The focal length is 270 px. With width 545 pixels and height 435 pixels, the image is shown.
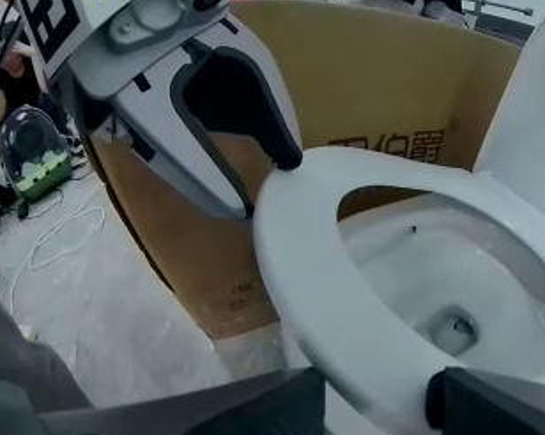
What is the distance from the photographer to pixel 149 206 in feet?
1.37

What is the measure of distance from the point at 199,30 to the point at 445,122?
47.8 centimetres

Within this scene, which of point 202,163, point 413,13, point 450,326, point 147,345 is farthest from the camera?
point 147,345

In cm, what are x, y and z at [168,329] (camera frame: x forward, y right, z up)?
(75.2, -30.5, -30.2)

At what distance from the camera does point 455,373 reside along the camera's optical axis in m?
0.07

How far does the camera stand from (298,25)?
0.985 ft

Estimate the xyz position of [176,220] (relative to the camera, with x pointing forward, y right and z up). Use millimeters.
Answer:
(446, -152, -3)

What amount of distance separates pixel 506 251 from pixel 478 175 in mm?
144

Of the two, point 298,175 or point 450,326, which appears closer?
point 298,175

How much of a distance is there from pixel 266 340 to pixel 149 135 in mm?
641

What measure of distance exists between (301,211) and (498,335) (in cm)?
43.8

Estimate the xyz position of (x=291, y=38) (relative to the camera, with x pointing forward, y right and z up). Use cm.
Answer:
(31.0, 0.9, 22.0)

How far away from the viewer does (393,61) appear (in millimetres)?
348

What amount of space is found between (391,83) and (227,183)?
0.35 metres

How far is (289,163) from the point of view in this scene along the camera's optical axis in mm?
193

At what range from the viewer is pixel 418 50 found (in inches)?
13.35

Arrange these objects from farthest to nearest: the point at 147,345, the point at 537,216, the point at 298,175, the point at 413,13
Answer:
the point at 147,345 > the point at 413,13 > the point at 537,216 > the point at 298,175

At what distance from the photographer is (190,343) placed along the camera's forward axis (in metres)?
0.70

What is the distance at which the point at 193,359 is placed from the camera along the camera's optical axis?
0.67 m

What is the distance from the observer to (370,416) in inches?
3.22

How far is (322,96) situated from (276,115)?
22.3cm

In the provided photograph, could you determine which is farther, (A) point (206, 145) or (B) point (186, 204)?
(B) point (186, 204)

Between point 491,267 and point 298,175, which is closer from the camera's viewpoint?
point 298,175
